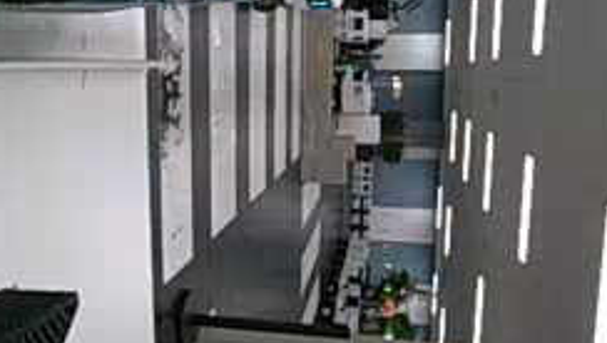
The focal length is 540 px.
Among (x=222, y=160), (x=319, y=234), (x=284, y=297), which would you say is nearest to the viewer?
(x=222, y=160)

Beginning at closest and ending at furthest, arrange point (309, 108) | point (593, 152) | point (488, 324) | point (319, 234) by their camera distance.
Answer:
point (593, 152), point (309, 108), point (488, 324), point (319, 234)

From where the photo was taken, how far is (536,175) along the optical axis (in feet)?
19.919

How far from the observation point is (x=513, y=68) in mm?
7161

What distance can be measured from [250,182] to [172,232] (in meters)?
1.569

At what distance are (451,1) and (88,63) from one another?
11684 millimetres

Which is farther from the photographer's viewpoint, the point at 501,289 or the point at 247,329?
the point at 501,289

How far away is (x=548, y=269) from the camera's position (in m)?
5.498

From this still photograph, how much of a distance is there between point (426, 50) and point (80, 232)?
482.03 inches

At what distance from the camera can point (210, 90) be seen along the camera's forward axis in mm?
3181

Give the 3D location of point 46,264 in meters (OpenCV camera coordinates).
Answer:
(-0.229, 0.083, 0.470)

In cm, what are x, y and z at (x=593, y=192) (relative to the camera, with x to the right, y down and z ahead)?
(230.6, 16.5, 443.3)

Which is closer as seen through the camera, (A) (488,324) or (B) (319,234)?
(A) (488,324)

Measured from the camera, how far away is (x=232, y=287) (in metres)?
3.916

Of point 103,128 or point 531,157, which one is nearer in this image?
point 103,128

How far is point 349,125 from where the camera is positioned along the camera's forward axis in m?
11.001

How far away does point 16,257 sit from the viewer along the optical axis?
43.0 cm

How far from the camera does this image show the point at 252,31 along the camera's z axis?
4074 millimetres

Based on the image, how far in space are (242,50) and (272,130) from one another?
125.7cm

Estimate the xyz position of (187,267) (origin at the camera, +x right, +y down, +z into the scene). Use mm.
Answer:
(-639, 525, 2962)

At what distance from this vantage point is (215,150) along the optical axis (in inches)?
131.77

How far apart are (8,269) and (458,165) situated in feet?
37.820

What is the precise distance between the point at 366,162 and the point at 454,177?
217.6 cm
